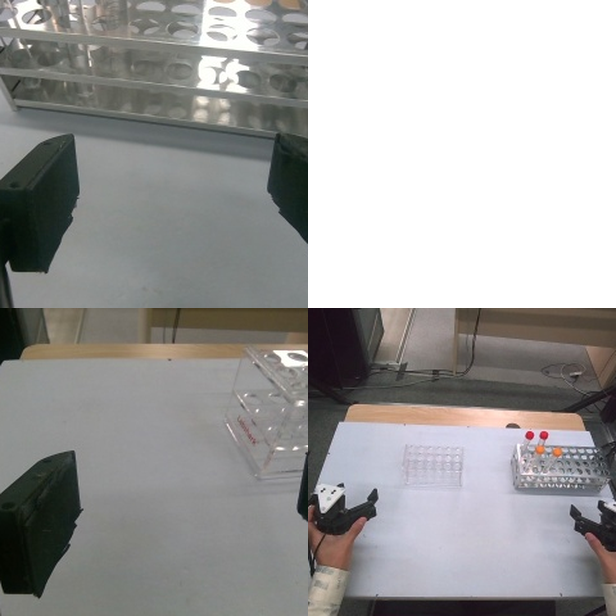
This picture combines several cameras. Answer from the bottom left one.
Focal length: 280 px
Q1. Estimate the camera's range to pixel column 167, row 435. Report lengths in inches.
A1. Approx. 9.8 in.

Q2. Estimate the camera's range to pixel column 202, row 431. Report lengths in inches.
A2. Approx. 10.1 in.

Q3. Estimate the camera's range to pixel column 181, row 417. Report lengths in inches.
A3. Approx. 10.7 in.

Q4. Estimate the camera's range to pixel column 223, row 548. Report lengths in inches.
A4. Approx. 6.7 in.

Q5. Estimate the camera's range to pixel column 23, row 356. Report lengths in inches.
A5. Approx. 15.4 in.

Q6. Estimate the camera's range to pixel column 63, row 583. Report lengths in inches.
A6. Approx. 6.0 in.

